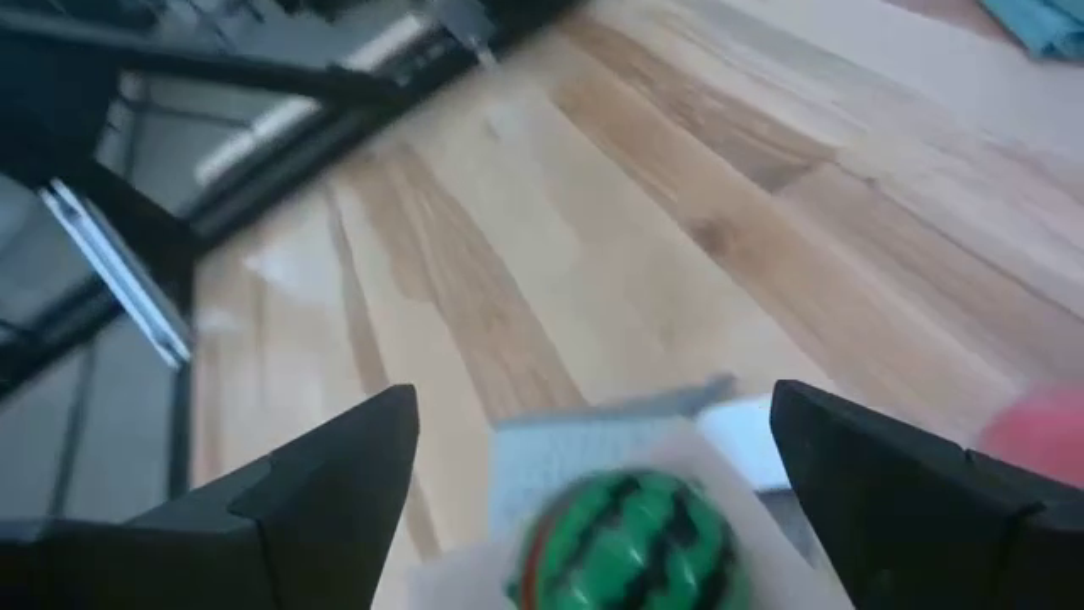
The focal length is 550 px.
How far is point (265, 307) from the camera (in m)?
0.398
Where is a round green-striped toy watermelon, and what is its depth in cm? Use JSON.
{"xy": [630, 541], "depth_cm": 13.6}
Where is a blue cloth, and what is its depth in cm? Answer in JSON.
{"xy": [1040, 31], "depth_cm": 24.7}
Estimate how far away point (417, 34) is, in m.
0.498
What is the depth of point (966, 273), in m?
0.214
